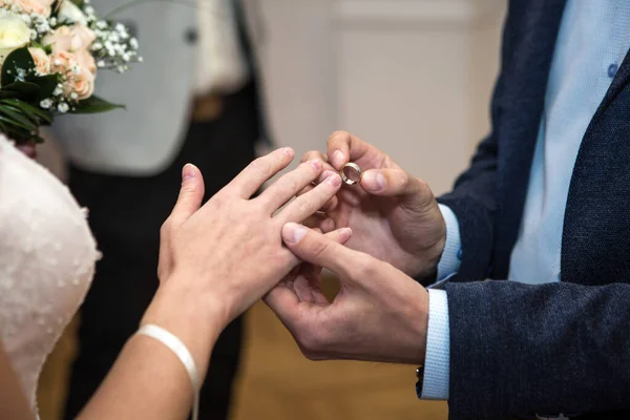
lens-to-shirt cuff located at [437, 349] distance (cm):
82.2
